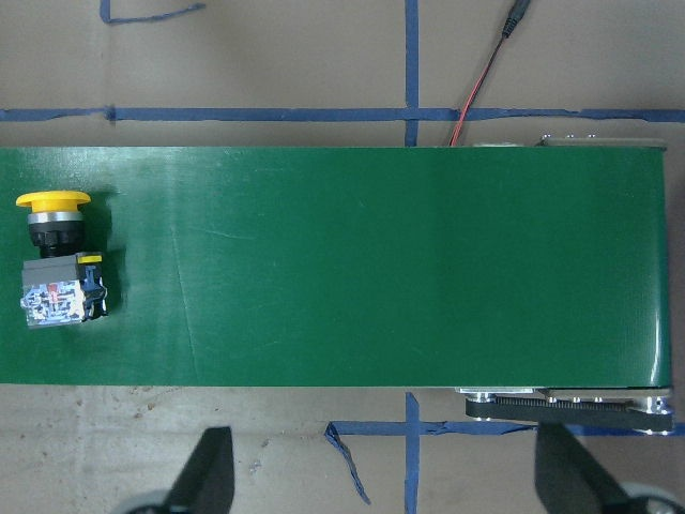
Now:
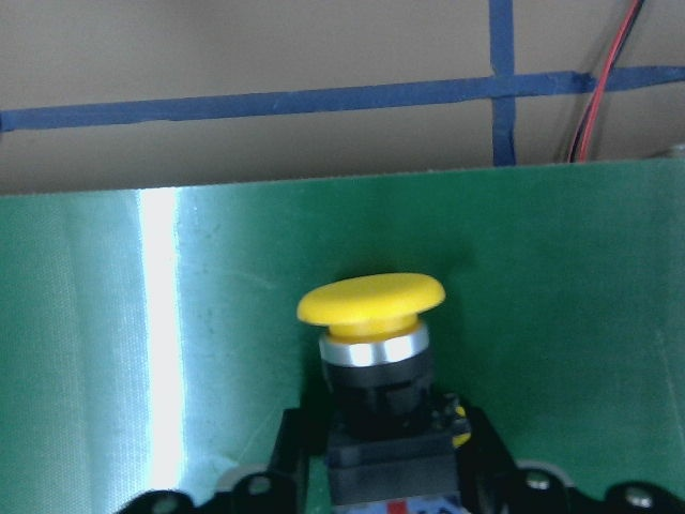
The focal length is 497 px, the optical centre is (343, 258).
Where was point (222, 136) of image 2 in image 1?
[250, 131]
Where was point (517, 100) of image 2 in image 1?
[419, 122]
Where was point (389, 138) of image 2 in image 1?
[346, 138]
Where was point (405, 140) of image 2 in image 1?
[355, 140]
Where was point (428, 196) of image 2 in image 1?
[360, 158]
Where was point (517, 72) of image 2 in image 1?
[419, 106]
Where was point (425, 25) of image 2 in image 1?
[370, 77]
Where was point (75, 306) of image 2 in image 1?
[180, 205]
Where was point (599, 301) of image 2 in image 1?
[439, 212]
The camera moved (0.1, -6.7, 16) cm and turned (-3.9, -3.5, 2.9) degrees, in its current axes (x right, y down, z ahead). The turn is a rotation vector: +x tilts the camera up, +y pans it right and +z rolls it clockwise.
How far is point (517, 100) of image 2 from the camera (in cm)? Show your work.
Same point in image 1: (419, 122)
Lens distortion: small
With the camera's turn undone = (419, 122) rotated by (3.9, 3.5, -2.9) degrees = (444, 79)
Disparity in x = 444 - 517 = -73 px
Pixels from centre = 444 - 343 = 101 px
Depth = (focal length * move right - pixels from centre * move ahead) / disparity = (497 * 0.1 - 101 * 16) / (-73) = (49.7 - 1616) / (-73) = -1566.3 / (-73) = 21.5 cm
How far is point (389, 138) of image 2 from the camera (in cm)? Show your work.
Same point in image 1: (346, 138)
Lens distortion: small
With the camera's turn undone = (346, 138) rotated by (3.9, 3.5, -2.9) degrees = (370, 101)
Disparity in y = 101 - 138 = -37 px
Pixels from centre = 101 - 258 = -157 px
Depth = (focal length * move down - pixels from centre * move ahead) / disparity = (497 * (-6.7) - (-157) * 16) / (-37) = (-3329.9 - (-2512)) / (-37) = -817.9 / (-37) = 22.1 cm
